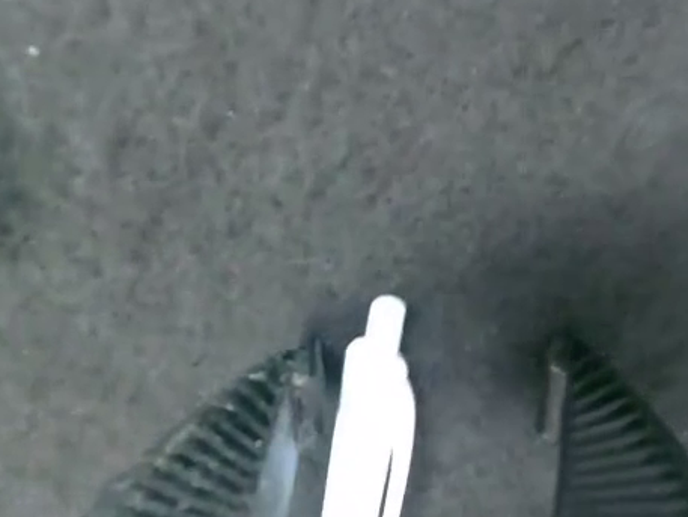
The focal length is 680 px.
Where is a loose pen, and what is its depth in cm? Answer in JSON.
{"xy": [374, 443], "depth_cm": 12.2}
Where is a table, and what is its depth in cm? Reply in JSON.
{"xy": [124, 97], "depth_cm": 10.1}
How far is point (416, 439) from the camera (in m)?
0.13
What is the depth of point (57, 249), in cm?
11.3
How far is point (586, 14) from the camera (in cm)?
9.1
